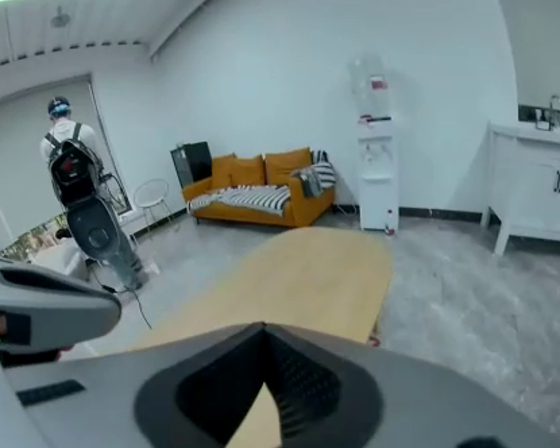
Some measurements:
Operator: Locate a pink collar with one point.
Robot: not in the image
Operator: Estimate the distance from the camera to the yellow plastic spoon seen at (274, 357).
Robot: not in this picture
Operator: How far does the camera sit from the table seen at (301, 275)?
Robot: 0.59 metres
